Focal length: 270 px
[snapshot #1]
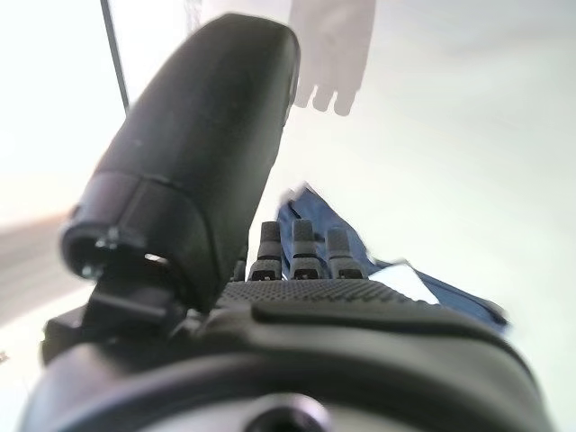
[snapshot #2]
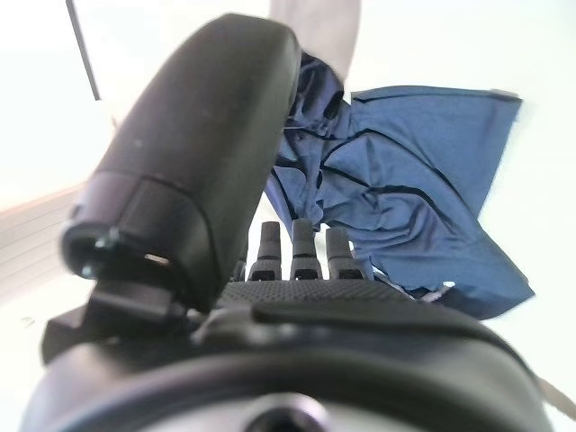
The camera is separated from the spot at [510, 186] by 24.9 cm.
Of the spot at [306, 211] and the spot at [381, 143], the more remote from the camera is the spot at [306, 211].
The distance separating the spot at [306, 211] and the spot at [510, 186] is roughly 23.6 cm.
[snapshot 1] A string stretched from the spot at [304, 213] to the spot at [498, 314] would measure 28.8 cm.
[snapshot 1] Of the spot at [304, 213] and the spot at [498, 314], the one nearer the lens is the spot at [498, 314].
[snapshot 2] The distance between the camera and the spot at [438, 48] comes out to 26.2 cm.
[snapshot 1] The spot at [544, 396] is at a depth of 29.3 cm.
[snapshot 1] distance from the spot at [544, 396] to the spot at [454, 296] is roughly 13.2 cm
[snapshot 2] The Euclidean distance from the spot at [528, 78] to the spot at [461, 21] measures 7.7 cm.
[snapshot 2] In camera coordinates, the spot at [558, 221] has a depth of 23.3 cm.
